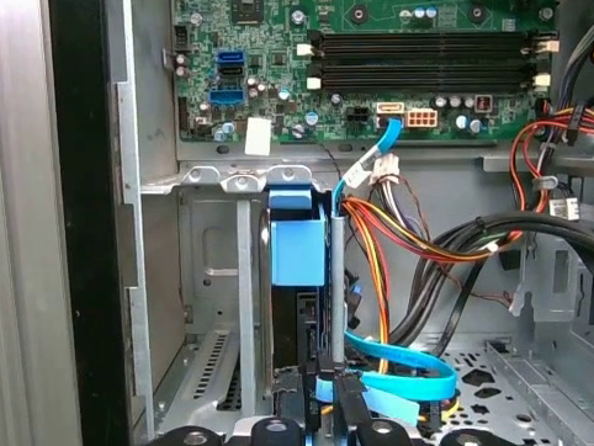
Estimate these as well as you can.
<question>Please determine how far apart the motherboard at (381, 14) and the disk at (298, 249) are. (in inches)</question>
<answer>Roughly 7.7in.</answer>
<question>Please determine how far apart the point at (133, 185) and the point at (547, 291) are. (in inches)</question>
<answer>Roughly 9.8in.</answer>
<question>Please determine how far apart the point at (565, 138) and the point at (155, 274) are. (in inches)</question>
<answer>Roughly 10.6in.</answer>
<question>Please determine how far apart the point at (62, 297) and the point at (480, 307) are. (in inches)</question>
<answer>Roughly 12.2in.</answer>
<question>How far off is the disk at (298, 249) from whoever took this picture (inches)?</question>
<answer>7.6in, roughly.</answer>
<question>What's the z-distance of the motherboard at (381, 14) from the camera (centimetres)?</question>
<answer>Its depth is about 31.2cm.</answer>
